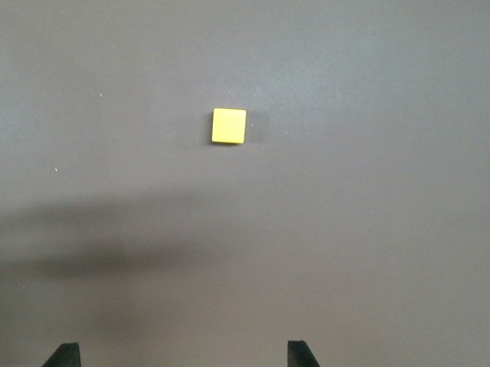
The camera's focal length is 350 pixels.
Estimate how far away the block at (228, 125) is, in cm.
54.9
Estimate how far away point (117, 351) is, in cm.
69.6
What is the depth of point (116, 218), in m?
0.631
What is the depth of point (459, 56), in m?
0.547
